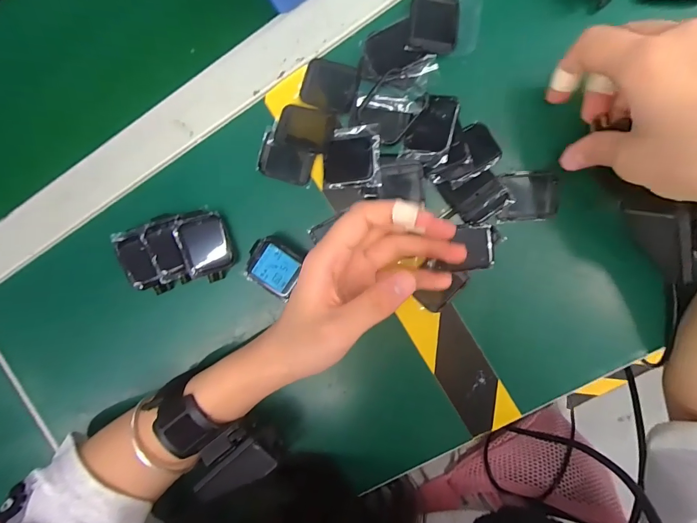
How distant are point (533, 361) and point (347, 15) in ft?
0.920

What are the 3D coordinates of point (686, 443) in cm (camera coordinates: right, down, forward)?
(22.4, 12.1, 24.9)

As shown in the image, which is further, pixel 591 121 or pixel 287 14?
pixel 287 14

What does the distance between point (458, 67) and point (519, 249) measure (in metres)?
0.132

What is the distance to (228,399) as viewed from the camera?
0.243 meters

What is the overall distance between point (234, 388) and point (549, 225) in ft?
0.792

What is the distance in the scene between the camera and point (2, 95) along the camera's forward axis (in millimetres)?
695

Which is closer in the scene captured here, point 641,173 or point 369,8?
point 641,173

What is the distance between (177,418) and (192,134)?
0.203 metres

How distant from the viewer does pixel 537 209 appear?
26.0 centimetres

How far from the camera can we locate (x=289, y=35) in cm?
26.7

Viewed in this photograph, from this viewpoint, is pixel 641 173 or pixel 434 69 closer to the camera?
pixel 641 173

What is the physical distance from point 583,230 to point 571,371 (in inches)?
3.99

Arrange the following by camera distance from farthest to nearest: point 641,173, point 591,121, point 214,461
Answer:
1. point 214,461
2. point 591,121
3. point 641,173

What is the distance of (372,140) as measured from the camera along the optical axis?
262 mm

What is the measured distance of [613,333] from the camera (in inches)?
10.38

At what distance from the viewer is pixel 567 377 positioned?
0.886 feet

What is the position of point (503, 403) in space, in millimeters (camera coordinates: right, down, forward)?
(114, 104, 275)

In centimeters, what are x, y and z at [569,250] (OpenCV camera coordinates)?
(15.6, -0.8, 26.4)

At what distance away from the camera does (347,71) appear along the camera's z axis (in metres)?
0.263

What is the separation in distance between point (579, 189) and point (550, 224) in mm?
29

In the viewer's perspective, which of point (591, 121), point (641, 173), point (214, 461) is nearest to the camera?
point (641, 173)

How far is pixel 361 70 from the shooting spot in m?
0.262
